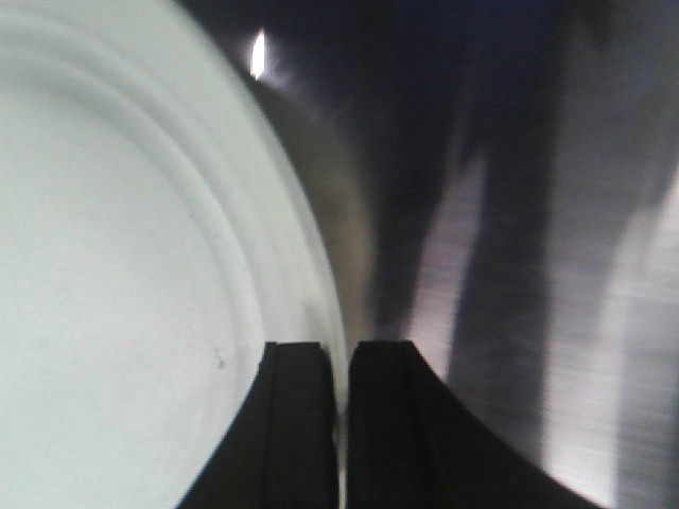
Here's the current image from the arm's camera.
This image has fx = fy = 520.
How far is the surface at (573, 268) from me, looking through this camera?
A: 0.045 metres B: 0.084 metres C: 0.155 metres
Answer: C
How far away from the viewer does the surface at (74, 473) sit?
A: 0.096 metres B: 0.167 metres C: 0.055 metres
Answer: B
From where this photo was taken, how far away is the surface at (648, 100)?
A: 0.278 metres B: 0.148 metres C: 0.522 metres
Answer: B
